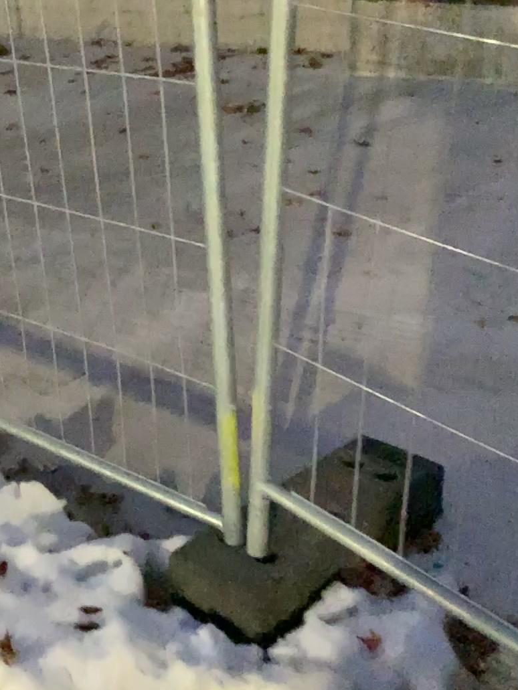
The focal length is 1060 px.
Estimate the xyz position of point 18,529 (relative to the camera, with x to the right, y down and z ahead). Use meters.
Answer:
(-0.52, 0.40, 2.26)

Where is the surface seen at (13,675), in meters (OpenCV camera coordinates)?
(-0.45, 0.61, 1.91)

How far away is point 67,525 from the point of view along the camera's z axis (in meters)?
2.34

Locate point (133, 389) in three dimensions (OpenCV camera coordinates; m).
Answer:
(-0.36, 0.13, 3.06)

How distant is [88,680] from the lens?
1.91 metres

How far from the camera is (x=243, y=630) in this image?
2055 millimetres

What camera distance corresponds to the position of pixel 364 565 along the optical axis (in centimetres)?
223

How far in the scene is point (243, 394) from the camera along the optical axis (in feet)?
6.59

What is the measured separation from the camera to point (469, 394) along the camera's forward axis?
305cm

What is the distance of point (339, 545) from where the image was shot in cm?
204

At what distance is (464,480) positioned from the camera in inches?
104

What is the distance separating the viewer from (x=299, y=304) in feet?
12.2
